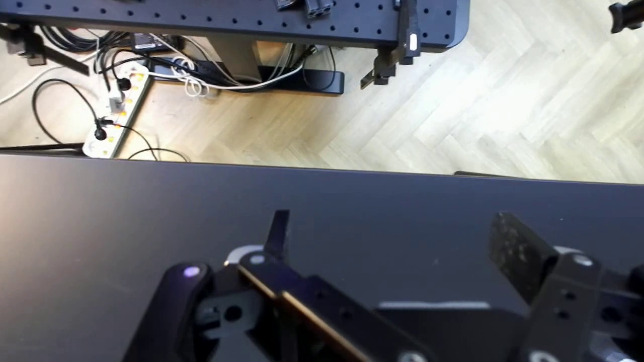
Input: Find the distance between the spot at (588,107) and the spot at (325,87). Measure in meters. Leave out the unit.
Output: 0.982
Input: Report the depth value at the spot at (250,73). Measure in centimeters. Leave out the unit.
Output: 103.8
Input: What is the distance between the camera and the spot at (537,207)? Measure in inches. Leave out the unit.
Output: 20.5
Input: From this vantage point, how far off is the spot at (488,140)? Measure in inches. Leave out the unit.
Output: 52.7
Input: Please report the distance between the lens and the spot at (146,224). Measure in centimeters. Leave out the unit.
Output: 46.7
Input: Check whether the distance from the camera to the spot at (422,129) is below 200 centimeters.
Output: yep
